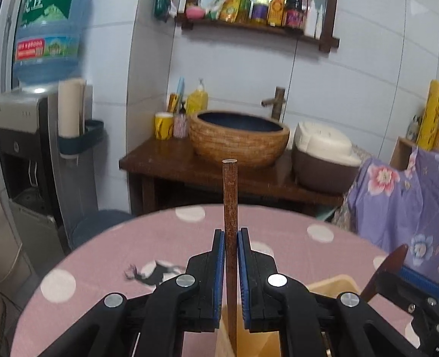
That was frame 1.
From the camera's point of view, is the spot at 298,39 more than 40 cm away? yes
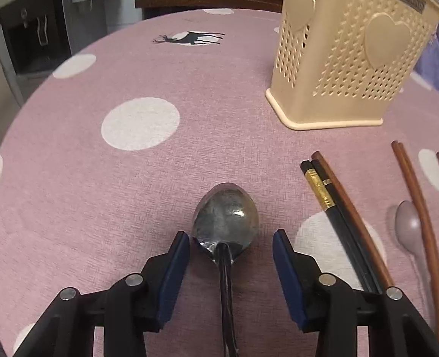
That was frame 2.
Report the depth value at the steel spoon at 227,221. 12.6 cm
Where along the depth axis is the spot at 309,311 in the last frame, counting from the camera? 6.4 cm
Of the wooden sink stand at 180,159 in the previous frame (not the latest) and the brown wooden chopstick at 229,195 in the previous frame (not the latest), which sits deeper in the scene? the wooden sink stand
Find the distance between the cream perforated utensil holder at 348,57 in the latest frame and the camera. 13.7 cm
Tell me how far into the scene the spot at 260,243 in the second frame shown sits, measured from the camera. 13.2 cm
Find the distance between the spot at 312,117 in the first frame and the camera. 106.5 cm
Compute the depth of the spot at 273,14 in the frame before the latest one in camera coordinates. 81.2 cm
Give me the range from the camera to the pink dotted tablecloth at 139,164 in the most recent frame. 16.2 cm
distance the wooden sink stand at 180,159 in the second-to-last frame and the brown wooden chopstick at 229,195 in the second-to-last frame 74.3 cm
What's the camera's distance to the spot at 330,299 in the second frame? 6.3 cm
